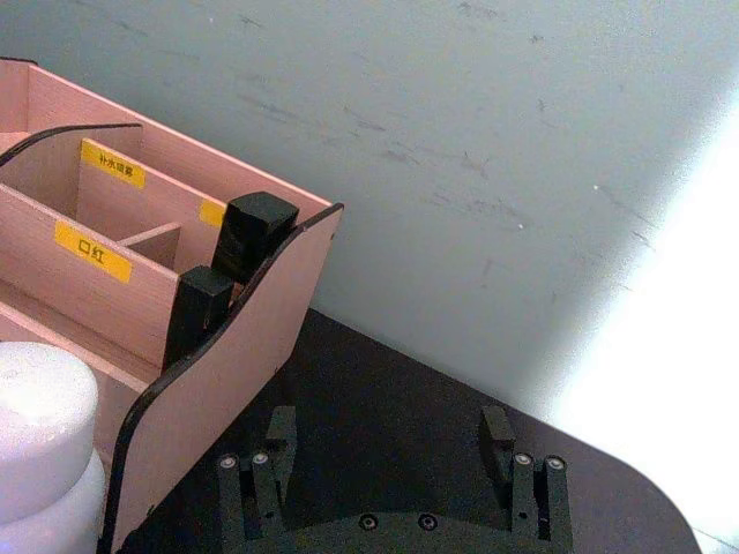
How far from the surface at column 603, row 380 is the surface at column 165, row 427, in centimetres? 37 cm
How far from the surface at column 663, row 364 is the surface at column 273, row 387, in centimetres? 33 cm
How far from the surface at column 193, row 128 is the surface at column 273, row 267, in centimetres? 27 cm
